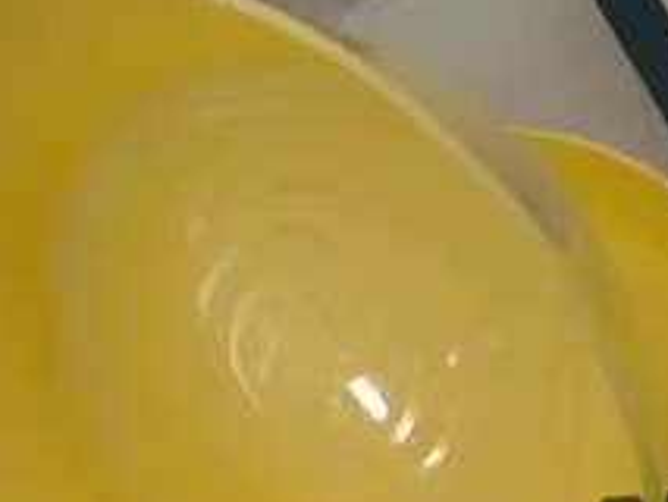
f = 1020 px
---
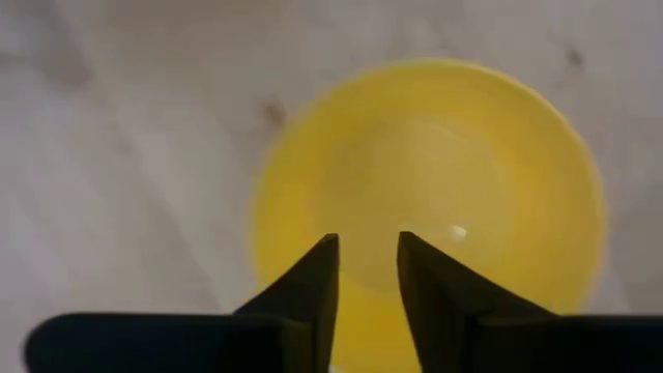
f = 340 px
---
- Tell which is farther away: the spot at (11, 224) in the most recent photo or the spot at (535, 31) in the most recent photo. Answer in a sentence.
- I'd go with the spot at (11, 224) in the most recent photo.
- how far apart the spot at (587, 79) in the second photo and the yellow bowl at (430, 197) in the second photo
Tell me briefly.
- Around 0.081 m, point to point.
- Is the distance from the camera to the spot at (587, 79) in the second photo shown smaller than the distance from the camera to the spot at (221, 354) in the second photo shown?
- no
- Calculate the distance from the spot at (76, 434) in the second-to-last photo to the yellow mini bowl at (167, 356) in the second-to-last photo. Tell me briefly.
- Looks like 0.021 m.
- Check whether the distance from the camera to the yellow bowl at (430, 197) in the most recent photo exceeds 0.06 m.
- yes
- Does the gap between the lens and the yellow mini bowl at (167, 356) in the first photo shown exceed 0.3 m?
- no
